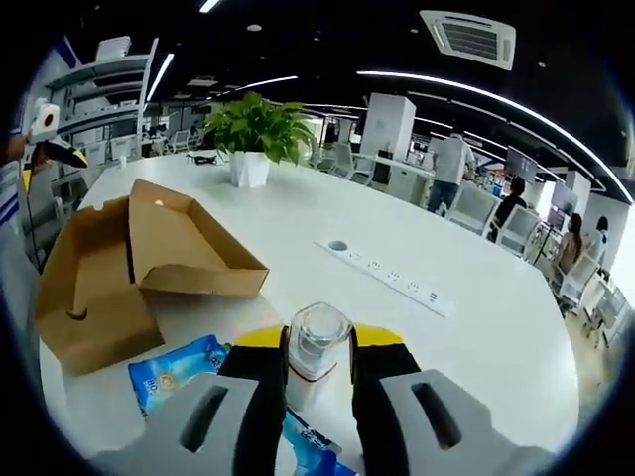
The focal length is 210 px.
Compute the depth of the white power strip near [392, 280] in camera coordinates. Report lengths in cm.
Around 34.9 cm.

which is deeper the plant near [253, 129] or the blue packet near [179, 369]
The plant.

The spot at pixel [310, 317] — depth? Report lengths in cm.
Around 10.8 cm.

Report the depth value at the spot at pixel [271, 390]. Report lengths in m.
Around 0.055 m.

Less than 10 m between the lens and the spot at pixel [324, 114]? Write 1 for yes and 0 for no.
1

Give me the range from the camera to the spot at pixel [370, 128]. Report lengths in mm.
Around 5135 mm.

